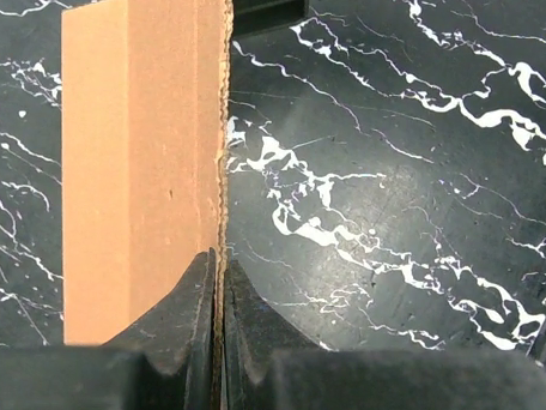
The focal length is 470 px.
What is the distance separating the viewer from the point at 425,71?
37.7cm

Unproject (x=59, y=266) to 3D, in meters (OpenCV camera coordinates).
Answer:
(-0.152, 0.044, 0.320)

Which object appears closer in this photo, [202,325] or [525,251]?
[202,325]

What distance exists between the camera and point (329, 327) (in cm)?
34.5

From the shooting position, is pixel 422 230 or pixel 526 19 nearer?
pixel 422 230

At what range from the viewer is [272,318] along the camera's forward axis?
0.309 feet

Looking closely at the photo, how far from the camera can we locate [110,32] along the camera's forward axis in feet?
0.72

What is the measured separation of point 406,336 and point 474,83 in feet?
0.66

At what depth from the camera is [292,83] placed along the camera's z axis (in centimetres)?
36.1

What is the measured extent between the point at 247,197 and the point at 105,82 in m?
0.15

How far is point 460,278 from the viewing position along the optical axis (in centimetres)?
36.3

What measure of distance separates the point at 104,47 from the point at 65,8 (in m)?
0.16

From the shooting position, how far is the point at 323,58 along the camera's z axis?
36.6 centimetres

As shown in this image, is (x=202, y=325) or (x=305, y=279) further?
(x=305, y=279)

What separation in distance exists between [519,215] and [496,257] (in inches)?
1.47

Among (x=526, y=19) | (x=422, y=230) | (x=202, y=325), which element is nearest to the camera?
(x=202, y=325)

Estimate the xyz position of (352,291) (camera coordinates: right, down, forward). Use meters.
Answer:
(0.057, 0.063, 0.350)

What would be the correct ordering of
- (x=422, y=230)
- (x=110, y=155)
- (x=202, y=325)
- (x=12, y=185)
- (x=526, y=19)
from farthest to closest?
(x=526, y=19), (x=422, y=230), (x=12, y=185), (x=110, y=155), (x=202, y=325)

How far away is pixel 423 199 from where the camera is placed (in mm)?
365

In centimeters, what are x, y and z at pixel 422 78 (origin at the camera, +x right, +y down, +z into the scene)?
(11.4, -9.8, 37.6)

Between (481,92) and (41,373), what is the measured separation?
0.41 meters

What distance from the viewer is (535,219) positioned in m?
0.38

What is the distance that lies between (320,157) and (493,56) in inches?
6.40
